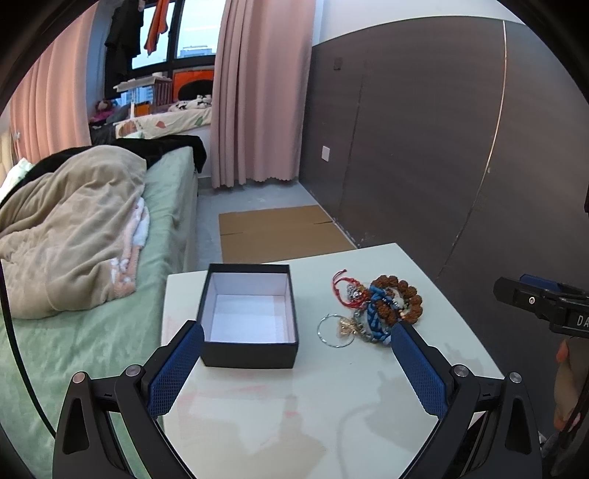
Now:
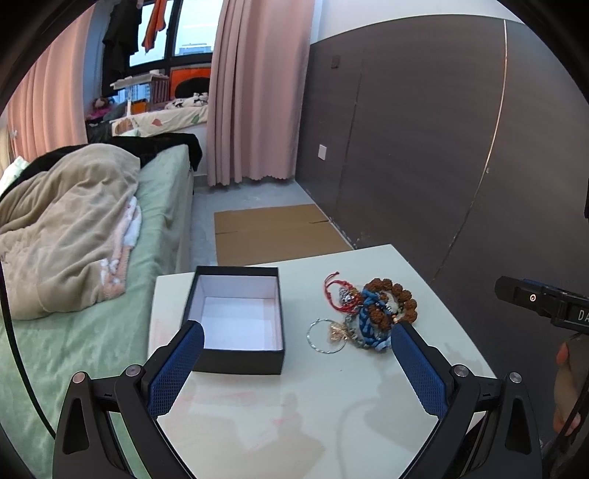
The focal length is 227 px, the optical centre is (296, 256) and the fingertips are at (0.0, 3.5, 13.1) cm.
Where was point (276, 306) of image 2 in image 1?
[287, 302]
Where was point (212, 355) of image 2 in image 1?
[227, 349]
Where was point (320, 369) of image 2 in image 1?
[329, 363]
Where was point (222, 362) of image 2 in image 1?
[237, 356]
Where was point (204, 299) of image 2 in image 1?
[216, 296]
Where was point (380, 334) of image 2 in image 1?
[387, 329]
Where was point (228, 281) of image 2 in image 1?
[240, 278]
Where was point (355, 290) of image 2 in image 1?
[363, 286]
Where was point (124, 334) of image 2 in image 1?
[135, 332]
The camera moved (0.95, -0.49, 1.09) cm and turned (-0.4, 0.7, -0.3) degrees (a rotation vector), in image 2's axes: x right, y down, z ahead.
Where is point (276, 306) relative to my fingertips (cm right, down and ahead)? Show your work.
Match in image 1: (287, 302)
Lens distortion: small
Without the rotation = (287, 302) rotated by (0.4, -0.7, 0.3) degrees = (284, 300)
Parallax in x = 284 - 276 = 8 px, too small to triangulate
Estimated depth ≈ 27.5 cm
Right of the camera = (x - centre x) * depth / focal length = (276 - 296) * 27.5 / 227 = -2.4 cm
Down from the camera = (y - centre y) * depth / focal length = (306 - 256) * 27.5 / 227 = 6.1 cm
Offset = (right, down, depth) - fingertips = (-2.4, 6.1, 27.5) - (0.0, 3.5, 13.1) = (-2.4, 2.6, 14.4) cm
Between the fingers? no
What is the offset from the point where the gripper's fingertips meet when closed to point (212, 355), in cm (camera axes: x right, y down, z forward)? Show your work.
Match in image 1: (227, 349)
Lens distortion: too large to triangulate
Estimated depth ≈ 18.6 cm
Right of the camera ≈ -7.8 cm
Down from the camera ≈ 9.2 cm
Offset = (right, down, depth) - fingertips = (-7.8, 9.2, 18.6) - (0.0, 3.5, 13.1) = (-7.8, 5.7, 5.5) cm
Between the fingers? no
